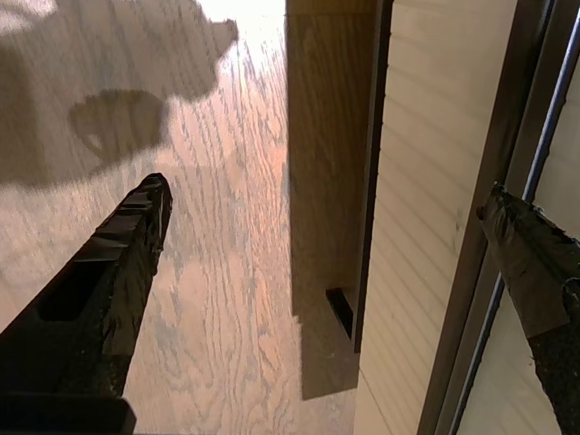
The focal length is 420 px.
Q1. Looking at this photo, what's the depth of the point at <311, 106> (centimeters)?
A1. It's 43.4 centimeters away.

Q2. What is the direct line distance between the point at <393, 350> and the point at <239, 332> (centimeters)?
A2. 25.9 centimeters

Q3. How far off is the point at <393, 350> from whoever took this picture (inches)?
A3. Somewhere near 14.3 inches.

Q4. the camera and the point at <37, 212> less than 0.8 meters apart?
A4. yes

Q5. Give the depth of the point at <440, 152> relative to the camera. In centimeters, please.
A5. Approximately 25.0 centimeters.

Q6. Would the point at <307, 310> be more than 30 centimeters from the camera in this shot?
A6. yes

